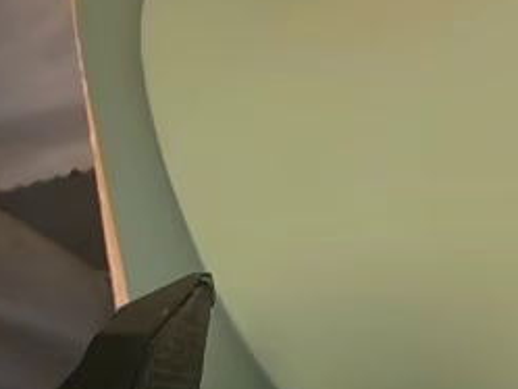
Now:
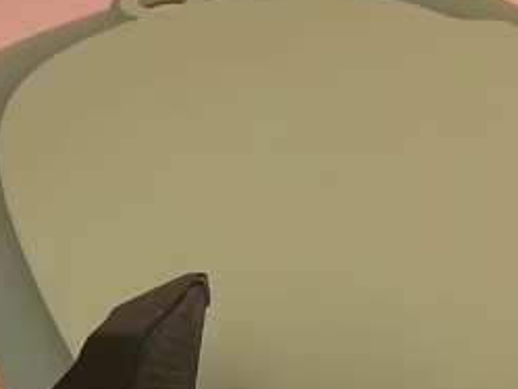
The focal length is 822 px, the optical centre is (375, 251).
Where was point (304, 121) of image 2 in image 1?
[414, 20]
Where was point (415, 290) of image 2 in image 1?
[473, 177]
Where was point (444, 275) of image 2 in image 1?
[502, 170]
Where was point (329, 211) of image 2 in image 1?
[416, 99]
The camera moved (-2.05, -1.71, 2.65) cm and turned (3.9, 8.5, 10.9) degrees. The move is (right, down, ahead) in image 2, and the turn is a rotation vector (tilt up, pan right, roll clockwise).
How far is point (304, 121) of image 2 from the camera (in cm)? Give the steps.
Same point in image 1: (414, 20)
Lens distortion: small
Corrected for the turn = (414, 20) rotated by (-3.9, -8.5, -10.9) degrees = (254, 86)
Parallax in x = 254 - 304 = -50 px
Pixels from centre = 254 - 375 = -121 px
Depth = (focal length × move right - pixels from centre × move ahead) / parallax = (822 × (-2.05) - (-121) × 2.65) / (-50) = (-1685.1 - (-320.65)) / (-50) = -1364.45 / (-50) = 27.3 cm
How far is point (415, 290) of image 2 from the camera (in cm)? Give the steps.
Same point in image 1: (473, 177)
Lens distortion: small
Corrected for the turn = (473, 177) rotated by (-3.9, -8.5, -10.9) degrees = (341, 228)
Parallax in x = 341 - 415 = -74 px
Pixels from centre = 341 - 375 = -34 px
Depth = (focal length × move right - pixels from centre × move ahead) / parallax = (822 × (-2.05) - (-34) × 2.65) / (-74) = (-1685.1 - (-90.1)) / (-74) = -1595 / (-74) = 21.6 cm
